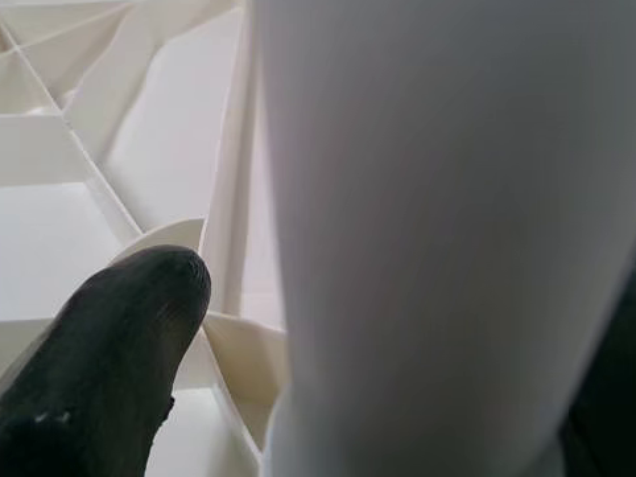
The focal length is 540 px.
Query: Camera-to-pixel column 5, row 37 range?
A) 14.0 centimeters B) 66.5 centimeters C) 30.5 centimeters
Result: C)
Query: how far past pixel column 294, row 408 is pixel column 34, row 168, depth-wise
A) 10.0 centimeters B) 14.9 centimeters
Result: B)
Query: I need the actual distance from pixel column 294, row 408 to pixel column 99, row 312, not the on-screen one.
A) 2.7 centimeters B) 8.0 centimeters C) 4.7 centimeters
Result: A)
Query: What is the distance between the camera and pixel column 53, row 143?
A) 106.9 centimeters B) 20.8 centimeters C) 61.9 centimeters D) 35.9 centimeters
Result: B)
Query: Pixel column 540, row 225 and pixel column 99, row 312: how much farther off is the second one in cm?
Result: 2.4 centimeters
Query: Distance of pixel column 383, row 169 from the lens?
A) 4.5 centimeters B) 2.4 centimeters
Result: A)
